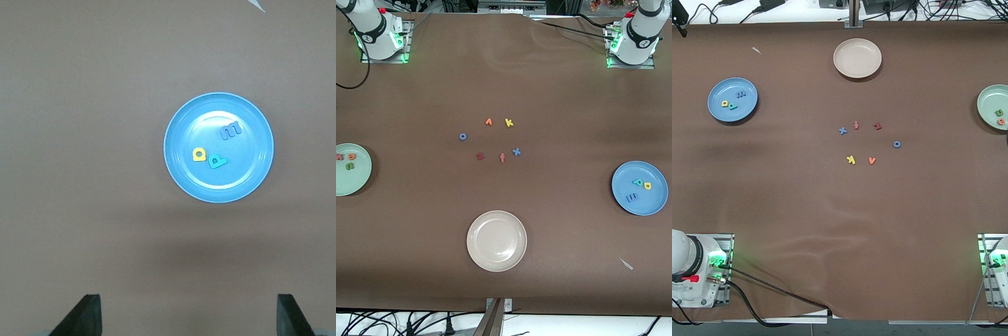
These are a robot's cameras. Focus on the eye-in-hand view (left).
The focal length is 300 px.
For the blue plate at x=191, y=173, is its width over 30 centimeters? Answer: No
